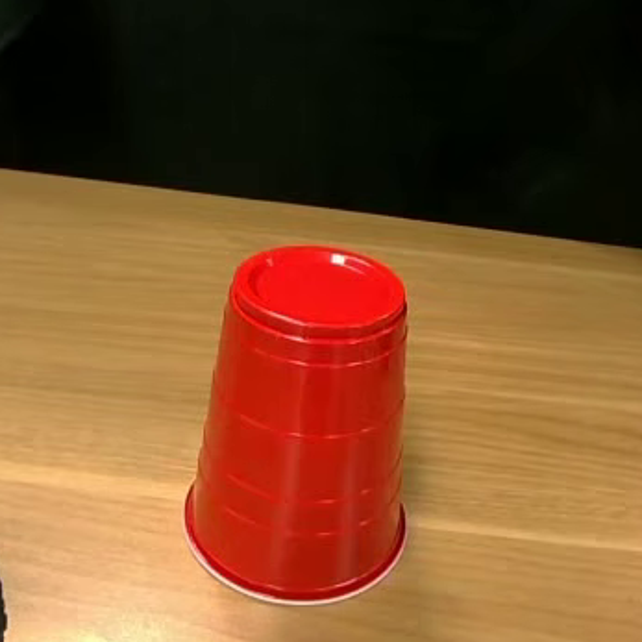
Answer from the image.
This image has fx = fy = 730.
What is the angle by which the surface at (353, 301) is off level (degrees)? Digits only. 0
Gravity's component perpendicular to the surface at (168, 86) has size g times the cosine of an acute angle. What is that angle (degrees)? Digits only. 88
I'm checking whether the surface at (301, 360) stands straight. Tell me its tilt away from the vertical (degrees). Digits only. 12
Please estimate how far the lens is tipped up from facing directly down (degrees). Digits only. 60
